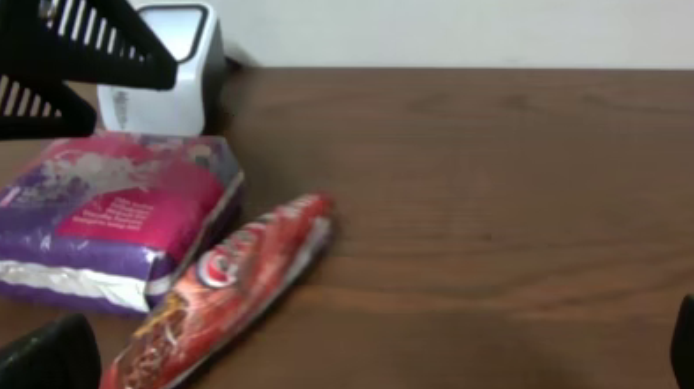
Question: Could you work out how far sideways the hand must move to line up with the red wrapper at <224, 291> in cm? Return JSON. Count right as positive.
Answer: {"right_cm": -7.6}

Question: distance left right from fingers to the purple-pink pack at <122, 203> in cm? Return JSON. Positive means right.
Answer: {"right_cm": -13.9}

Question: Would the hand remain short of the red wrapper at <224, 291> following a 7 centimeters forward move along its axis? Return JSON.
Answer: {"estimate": true}

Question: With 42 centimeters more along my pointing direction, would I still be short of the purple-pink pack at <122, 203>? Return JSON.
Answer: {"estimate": false}

